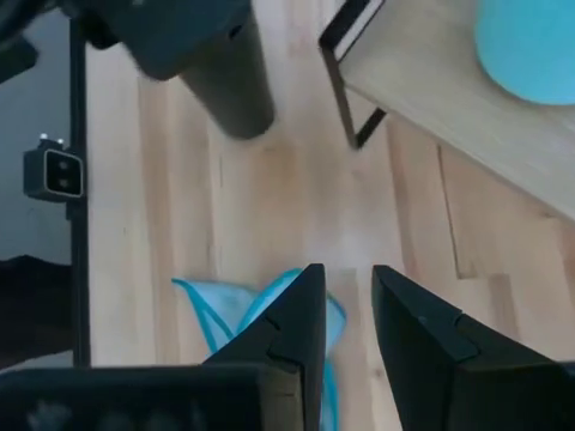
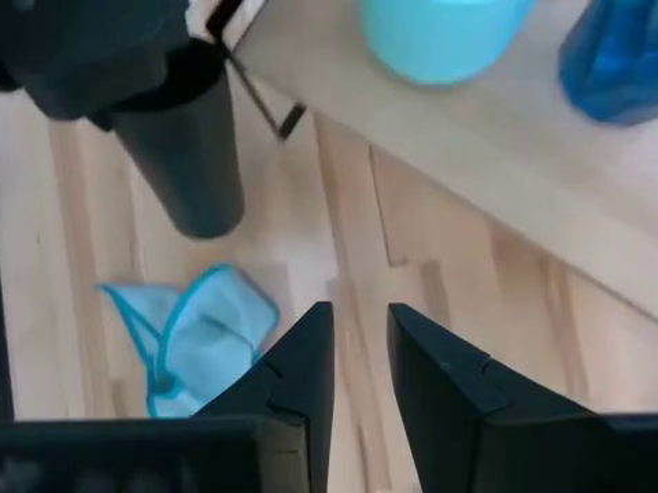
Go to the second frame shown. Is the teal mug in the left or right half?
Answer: Right.
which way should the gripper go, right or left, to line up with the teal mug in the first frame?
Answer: Right.
